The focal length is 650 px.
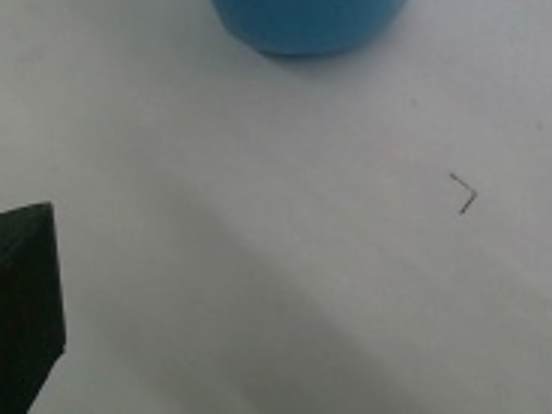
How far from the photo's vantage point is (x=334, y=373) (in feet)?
0.43

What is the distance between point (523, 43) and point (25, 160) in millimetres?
115

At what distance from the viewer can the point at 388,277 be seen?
13.4cm

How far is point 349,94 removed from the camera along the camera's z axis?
0.467 ft

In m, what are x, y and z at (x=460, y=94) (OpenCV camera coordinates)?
(0.039, -0.024, 0.138)

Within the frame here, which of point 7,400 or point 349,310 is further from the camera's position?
point 349,310

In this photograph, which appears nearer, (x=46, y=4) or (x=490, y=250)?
(x=490, y=250)

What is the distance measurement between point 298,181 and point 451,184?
0.105ft

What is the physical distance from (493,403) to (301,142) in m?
0.07

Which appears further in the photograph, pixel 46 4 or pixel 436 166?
pixel 46 4

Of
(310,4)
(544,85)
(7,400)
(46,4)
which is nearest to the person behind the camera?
(7,400)

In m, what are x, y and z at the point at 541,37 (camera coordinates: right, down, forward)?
(0.056, -0.036, 0.138)

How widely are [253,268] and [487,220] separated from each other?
4.9cm

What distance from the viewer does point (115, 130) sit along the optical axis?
15.0cm

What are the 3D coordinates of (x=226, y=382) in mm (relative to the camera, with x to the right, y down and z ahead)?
(-10, 36, 135)

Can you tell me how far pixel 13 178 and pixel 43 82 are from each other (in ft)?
0.08

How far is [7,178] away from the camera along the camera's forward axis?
0.15 metres

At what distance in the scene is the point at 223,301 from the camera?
138mm

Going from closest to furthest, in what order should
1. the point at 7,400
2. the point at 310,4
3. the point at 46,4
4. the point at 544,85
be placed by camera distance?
the point at 7,400 → the point at 310,4 → the point at 544,85 → the point at 46,4

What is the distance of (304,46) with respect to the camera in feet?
0.44

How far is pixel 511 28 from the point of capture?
0.14 m

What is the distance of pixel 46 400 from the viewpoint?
14.0 cm

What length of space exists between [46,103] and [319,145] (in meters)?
0.07
